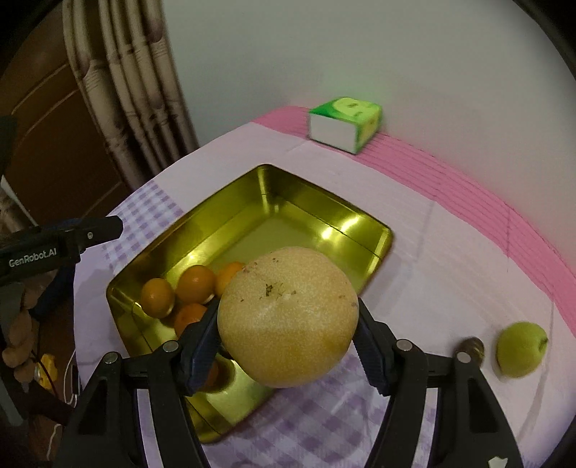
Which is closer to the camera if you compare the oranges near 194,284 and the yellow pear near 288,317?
Closer: the yellow pear

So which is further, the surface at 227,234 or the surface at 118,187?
The farther one is the surface at 118,187.

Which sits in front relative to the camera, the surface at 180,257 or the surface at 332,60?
The surface at 180,257, I think.

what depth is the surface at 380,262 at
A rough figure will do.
Approximately 7 inches.

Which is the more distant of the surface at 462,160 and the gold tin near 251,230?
The surface at 462,160 is farther.

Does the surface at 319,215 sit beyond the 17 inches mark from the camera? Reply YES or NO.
NO

